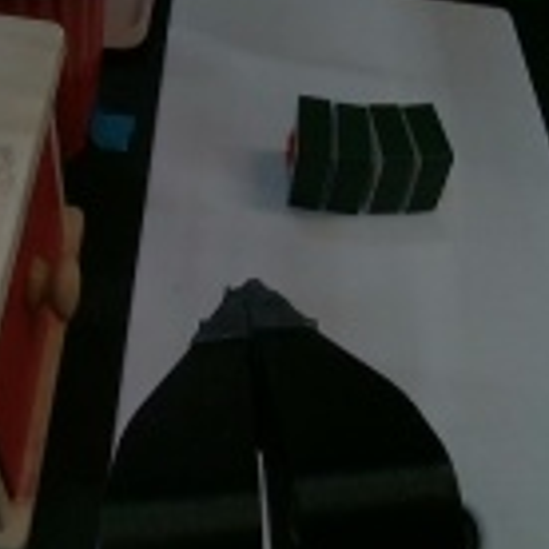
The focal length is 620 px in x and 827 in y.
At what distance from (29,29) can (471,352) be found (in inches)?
10.94

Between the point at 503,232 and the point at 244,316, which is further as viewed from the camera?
the point at 503,232

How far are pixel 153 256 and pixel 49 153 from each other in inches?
4.01

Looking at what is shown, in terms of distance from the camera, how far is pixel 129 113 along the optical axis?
0.428m

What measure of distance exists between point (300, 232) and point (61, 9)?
0.574 feet

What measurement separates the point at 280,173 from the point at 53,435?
194 mm

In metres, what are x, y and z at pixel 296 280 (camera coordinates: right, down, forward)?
(0.013, 0.002, 0.376)

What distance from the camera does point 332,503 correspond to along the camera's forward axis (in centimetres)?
7.3

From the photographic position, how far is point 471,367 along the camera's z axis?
1.205 ft

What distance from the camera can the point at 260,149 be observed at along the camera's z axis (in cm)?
42.6

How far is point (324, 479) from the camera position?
0.246 feet

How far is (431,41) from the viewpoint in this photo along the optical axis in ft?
1.674

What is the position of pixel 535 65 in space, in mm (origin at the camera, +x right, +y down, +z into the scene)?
(216, -131, 517)

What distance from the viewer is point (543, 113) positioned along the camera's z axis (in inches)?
19.26

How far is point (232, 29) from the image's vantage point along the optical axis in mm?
483

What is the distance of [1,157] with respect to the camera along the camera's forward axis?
0.241 m

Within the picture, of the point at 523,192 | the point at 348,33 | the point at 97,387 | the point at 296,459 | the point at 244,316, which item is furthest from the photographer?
the point at 348,33

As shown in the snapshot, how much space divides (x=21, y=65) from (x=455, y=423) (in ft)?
0.866

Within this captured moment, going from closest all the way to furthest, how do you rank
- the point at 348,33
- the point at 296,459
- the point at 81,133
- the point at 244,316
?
1. the point at 296,459
2. the point at 244,316
3. the point at 81,133
4. the point at 348,33

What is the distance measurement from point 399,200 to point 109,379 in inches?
7.85

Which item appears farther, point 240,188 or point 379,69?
point 379,69

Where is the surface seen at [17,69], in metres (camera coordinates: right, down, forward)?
(-0.116, -0.069, 0.265)
